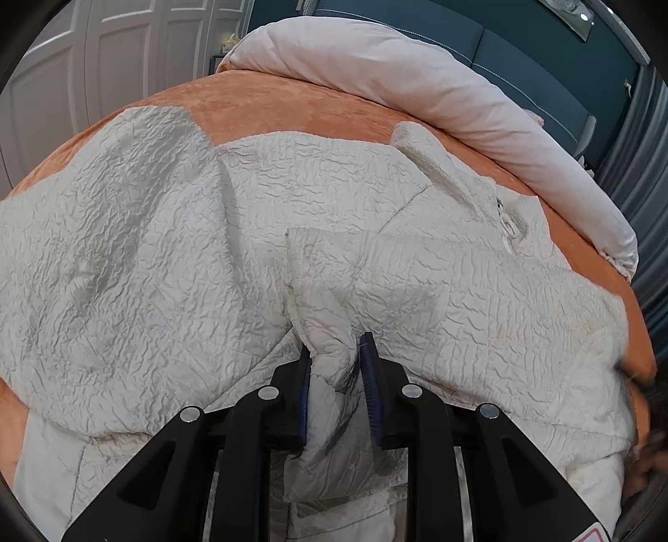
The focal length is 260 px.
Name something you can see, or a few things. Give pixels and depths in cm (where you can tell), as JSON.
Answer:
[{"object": "orange bed cover", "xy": [292, 104], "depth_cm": 35.8}, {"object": "large cream quilted jacket", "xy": [175, 234], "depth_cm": 11.1}, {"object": "teal headboard", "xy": [522, 63]}, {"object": "rolled pale pink duvet", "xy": [418, 84], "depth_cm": 45.4}]

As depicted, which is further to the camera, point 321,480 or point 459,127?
point 459,127

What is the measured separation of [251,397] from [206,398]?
0.03 metres

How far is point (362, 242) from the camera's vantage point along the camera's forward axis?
134 mm

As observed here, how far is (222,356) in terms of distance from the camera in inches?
3.69

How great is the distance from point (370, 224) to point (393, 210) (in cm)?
2.5

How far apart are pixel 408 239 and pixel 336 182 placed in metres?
0.07

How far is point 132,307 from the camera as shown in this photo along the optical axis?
89mm

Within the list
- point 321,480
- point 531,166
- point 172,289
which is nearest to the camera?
point 321,480

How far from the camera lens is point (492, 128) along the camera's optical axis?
17.96 inches

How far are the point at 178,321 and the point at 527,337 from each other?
182 mm

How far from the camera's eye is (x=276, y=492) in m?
0.07

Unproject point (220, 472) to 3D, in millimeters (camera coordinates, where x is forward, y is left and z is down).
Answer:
(42, 27, 44)

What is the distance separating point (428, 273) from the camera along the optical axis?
5.10 inches

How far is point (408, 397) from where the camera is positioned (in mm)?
71

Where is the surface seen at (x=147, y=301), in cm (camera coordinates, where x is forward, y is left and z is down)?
(9.3, 8.5, 1.0)

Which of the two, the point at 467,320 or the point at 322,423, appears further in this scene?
the point at 467,320

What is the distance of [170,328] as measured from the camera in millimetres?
92
